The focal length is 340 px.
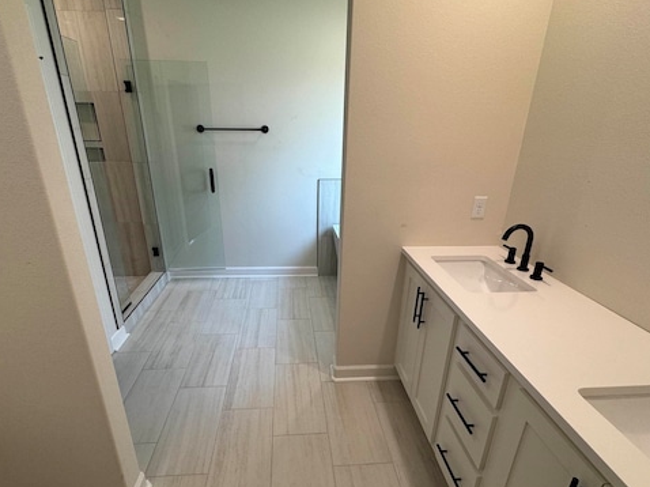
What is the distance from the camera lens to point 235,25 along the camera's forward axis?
2.90 m

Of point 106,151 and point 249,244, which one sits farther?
point 249,244

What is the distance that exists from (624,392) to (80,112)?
10.1 ft

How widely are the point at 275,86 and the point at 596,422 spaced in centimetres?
309

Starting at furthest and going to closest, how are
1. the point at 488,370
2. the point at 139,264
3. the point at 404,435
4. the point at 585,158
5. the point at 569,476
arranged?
the point at 139,264, the point at 404,435, the point at 585,158, the point at 488,370, the point at 569,476

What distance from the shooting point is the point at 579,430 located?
736mm

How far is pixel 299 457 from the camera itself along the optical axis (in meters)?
1.58

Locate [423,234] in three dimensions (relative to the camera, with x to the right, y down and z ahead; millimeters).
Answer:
(530, -39, 1890)

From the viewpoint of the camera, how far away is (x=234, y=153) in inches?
126

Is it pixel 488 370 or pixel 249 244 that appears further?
pixel 249 244

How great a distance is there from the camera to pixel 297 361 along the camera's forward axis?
228 cm

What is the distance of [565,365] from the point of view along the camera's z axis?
958 millimetres

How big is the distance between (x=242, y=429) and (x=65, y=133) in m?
2.04

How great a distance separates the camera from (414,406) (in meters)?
1.73

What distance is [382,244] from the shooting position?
187 cm

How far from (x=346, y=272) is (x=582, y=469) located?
51.0 inches

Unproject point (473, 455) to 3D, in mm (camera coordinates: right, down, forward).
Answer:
(515, 740, 1162)

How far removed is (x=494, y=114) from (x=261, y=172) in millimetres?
2101

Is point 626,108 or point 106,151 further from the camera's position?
point 106,151

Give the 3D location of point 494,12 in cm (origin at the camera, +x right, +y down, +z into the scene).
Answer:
(74, -100, 160)

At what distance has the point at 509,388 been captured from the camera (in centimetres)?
100

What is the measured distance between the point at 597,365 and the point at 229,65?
3.16 metres

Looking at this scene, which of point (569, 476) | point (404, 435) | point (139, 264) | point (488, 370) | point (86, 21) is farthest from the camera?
point (139, 264)
